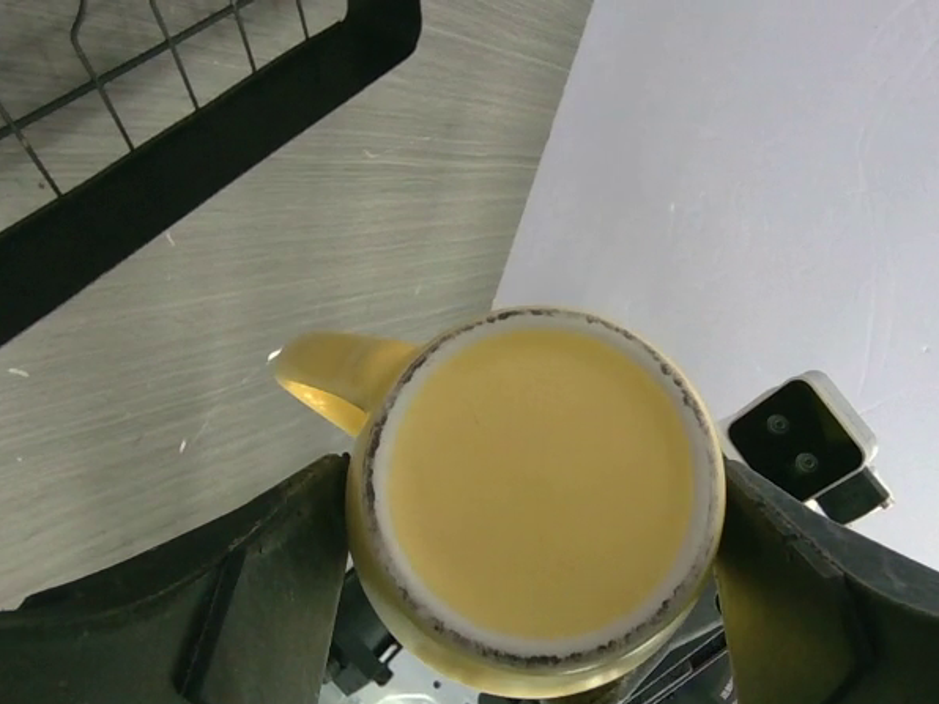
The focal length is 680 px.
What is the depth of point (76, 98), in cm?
26.0
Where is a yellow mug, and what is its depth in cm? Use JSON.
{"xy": [534, 476], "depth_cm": 11.9}
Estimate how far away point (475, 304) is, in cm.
68.7
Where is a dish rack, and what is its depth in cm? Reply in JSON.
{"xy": [19, 271], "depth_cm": 25.2}
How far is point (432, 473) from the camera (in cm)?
11.6
